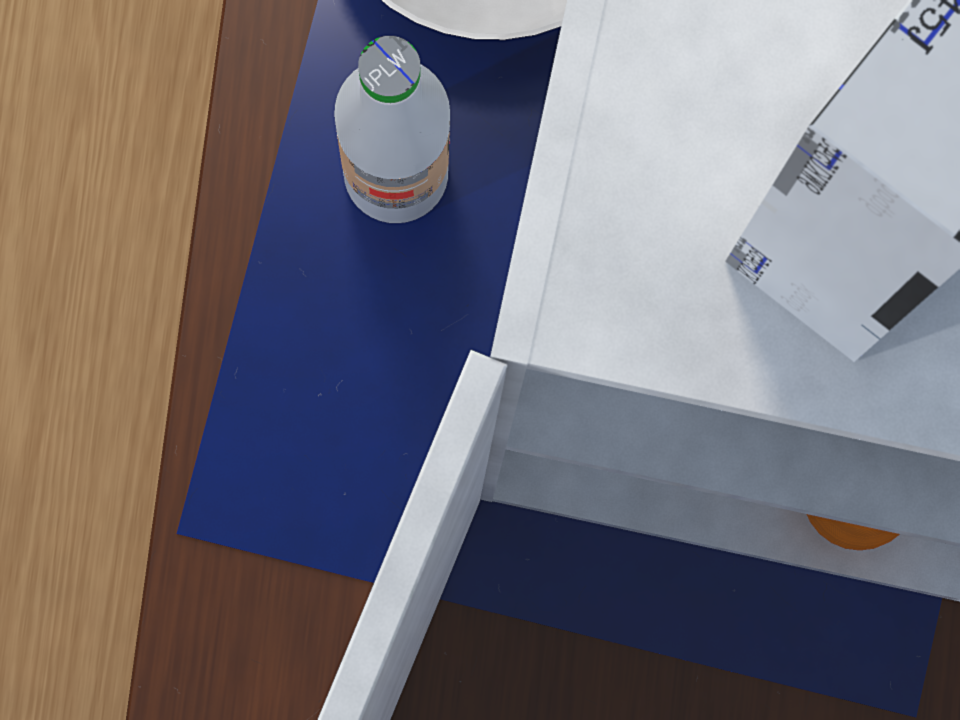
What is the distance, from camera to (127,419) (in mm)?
2093

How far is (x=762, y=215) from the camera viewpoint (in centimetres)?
81.2

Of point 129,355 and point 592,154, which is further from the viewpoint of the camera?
point 129,355

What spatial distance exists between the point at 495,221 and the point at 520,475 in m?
0.148

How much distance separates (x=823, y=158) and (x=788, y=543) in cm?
71.1

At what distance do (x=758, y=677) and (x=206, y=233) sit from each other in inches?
15.77

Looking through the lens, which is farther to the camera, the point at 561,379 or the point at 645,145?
the point at 561,379

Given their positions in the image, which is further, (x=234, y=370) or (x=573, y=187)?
(x=234, y=370)

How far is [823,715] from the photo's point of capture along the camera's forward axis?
1406 mm

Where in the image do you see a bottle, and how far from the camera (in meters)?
[393,133], 1.274 meters

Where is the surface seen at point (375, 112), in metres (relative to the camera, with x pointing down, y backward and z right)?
(-0.123, -1.253, -0.052)

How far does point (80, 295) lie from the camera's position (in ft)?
6.914

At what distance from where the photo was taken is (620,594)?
1.411 meters

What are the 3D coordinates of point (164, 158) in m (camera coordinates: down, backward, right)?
(-0.170, -2.126, -0.266)

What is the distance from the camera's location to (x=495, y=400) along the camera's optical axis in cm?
92.4

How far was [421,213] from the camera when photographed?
1.433 m

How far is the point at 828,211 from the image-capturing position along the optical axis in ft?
2.483

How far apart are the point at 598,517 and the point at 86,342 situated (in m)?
0.808
